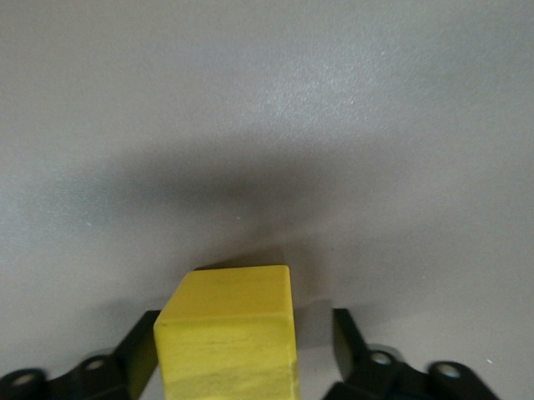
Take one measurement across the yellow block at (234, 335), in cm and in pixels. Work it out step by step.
True size ≈ 5.0 cm
Edges: (155, 339), (294, 332)
Size in the image = √((294 − 155)² + (339 − 332)²) = 139 px
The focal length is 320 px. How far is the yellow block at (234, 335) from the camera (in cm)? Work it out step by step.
Distance from the camera = focal length × true size ÷ size in the image = 320 × 5.0 ÷ 139 = 11.5 cm
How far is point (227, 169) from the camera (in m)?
0.15
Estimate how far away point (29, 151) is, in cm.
15.0
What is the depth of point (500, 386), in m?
0.17
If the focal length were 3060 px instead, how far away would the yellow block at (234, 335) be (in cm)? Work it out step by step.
Distance from the camera = focal length × true size ÷ size in the image = 3060 × 5.0 ÷ 139 = 110.1 cm
